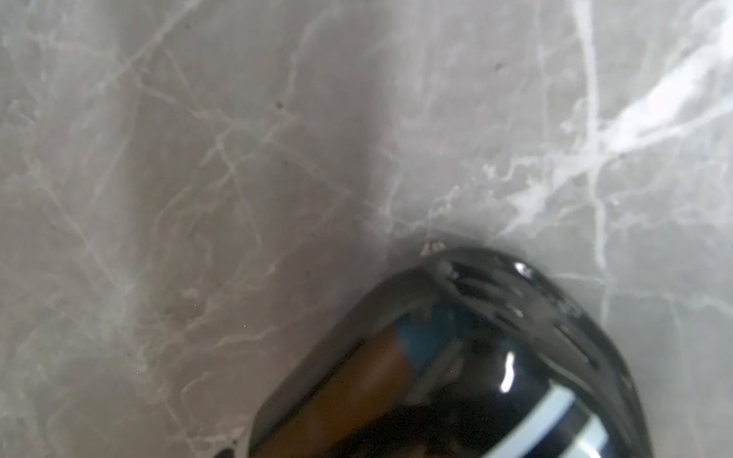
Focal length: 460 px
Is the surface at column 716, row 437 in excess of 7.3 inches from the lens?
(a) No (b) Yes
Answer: a
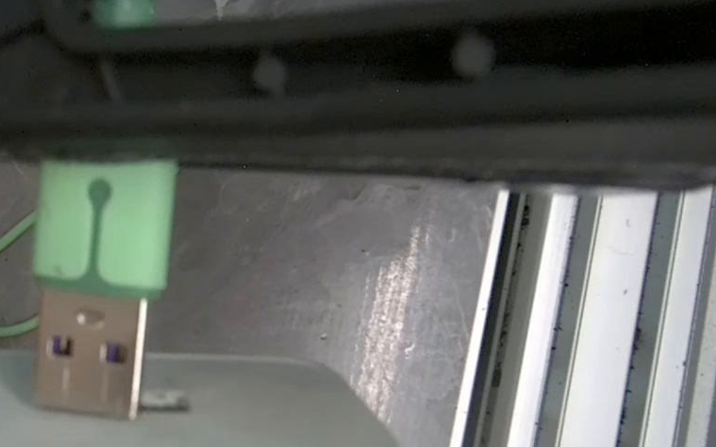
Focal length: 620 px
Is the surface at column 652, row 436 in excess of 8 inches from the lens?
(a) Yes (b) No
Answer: a
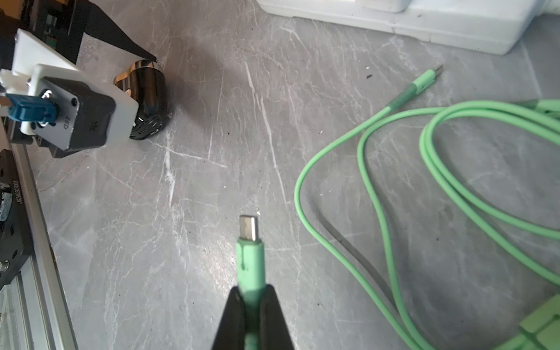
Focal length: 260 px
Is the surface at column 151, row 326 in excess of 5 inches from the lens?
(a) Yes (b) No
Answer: a
